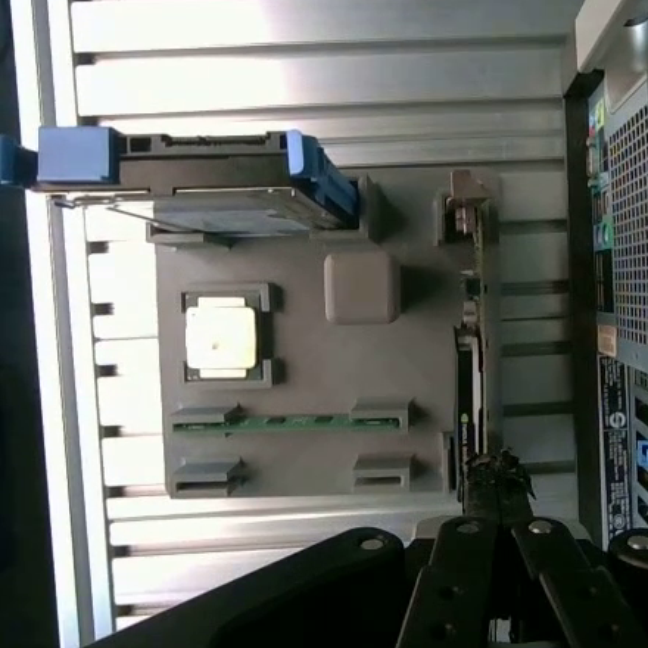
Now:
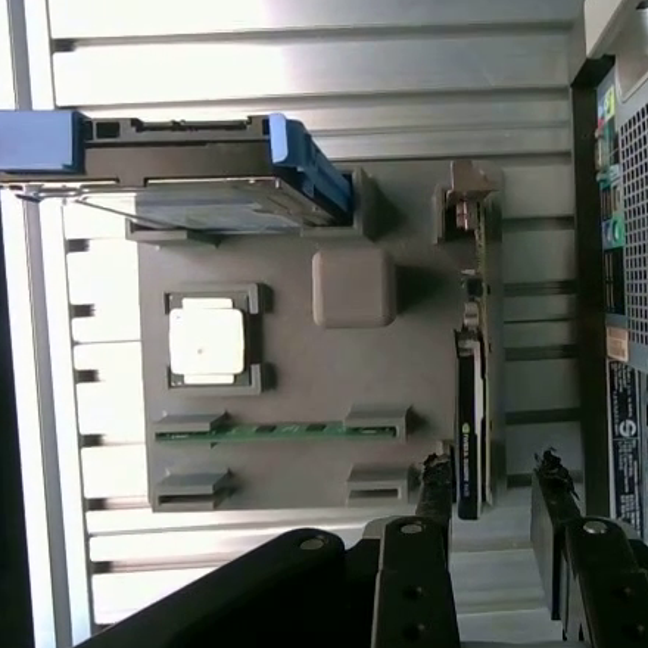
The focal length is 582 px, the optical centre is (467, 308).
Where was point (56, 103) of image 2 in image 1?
[79, 113]
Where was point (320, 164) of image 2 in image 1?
[330, 173]
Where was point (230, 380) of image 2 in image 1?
[243, 374]
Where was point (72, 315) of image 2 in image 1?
[93, 313]
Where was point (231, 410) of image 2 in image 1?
[244, 402]
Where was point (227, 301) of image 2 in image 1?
[240, 299]
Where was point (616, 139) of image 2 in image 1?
[605, 148]
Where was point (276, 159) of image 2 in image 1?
[293, 171]
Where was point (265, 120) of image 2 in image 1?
[283, 135]
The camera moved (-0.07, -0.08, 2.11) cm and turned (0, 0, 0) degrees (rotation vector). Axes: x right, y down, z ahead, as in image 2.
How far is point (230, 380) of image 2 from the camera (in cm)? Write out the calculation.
Match in image 1: (243, 374)
Lens distortion: small
With the camera's turn undone = (243, 374) rotated by (0, 0, 0) degrees = (243, 374)
Shift in x = 243 - 230 = 13 px
Pixels from centre = 243 - 467 = -224 px
Depth = (focal length · move right - pixels from centre · move ahead) / shift = (582 · (-0.07) - (-224) · 2.11) / 13 = (-40.74 - (-472.64)) / 13 = 431.9 / 13 = 33.2 cm
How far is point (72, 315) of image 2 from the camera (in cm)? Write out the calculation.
Match in image 1: (93, 313)
Lens distortion: small
With the camera's turn undone = (93, 313) rotated by (0, 0, 0) degrees = (93, 313)
Shift in x = 93 - 72 = 21 px
Pixels from centre = 93 - 467 = -374 px
Depth = (focal length · move right - pixels from centre · move ahead) / shift = (582 · (-0.07) - (-374) · 2.11) / 21 = (-40.74 - (-789.14)) / 21 = 748.4 / 21 = 35.6 cm
